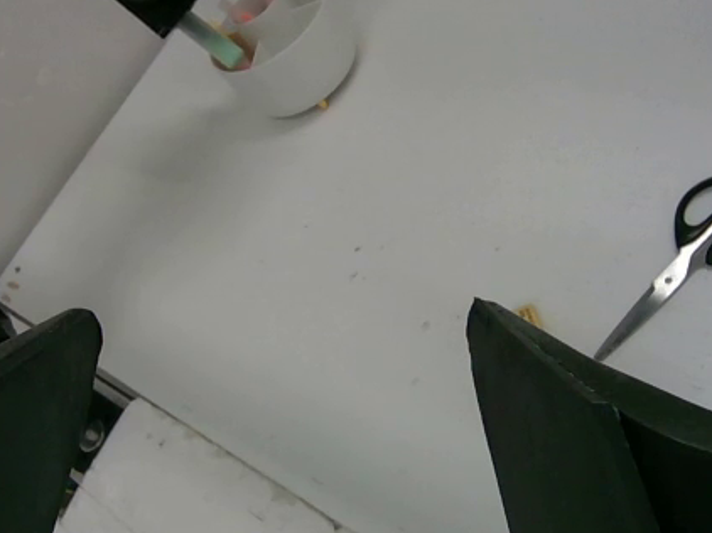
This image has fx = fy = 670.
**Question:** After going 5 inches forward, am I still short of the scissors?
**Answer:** yes

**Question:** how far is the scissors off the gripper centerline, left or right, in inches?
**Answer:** Should be 10.7 inches to the right.

